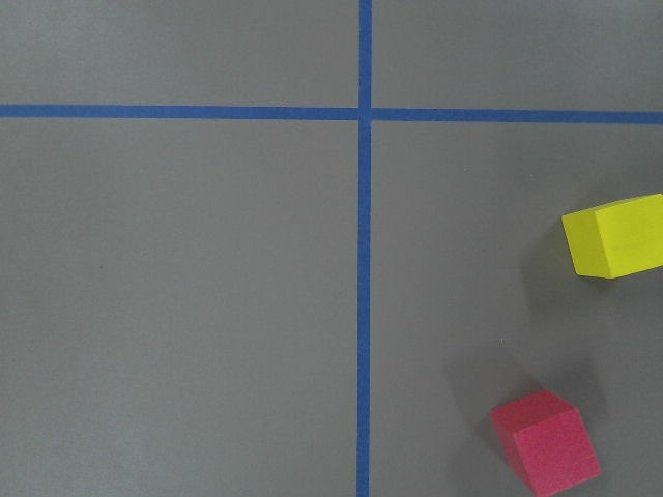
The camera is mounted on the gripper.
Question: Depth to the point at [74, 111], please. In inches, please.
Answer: 14.9 inches

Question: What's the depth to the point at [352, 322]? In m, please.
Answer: 0.382 metres

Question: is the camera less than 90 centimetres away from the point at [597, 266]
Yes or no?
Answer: Yes

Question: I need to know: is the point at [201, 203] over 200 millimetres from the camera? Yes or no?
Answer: Yes

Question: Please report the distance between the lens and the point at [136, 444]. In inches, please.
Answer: 15.0 inches

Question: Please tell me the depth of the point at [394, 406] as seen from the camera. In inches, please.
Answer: 15.1 inches

